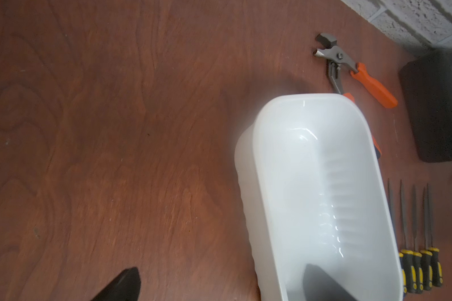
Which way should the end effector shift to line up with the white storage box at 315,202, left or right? right
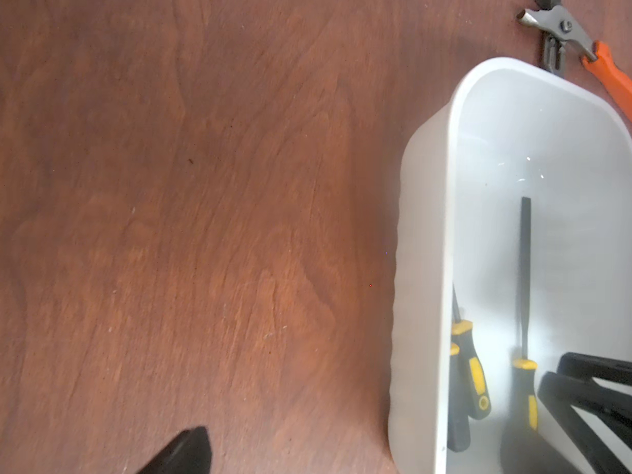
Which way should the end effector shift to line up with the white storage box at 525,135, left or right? right
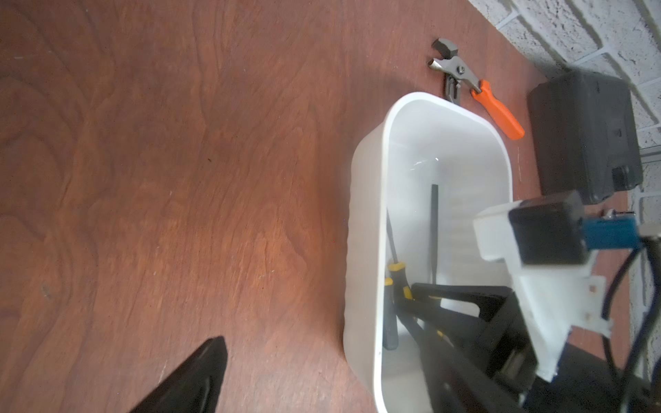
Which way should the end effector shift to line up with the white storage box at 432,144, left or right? right
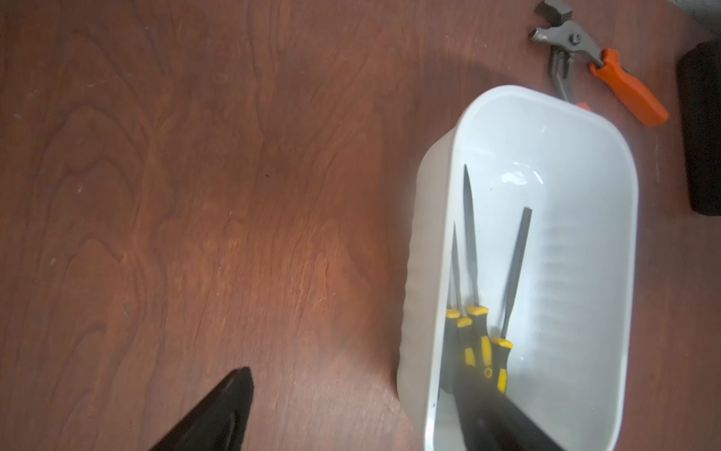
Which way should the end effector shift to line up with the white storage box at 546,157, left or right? right
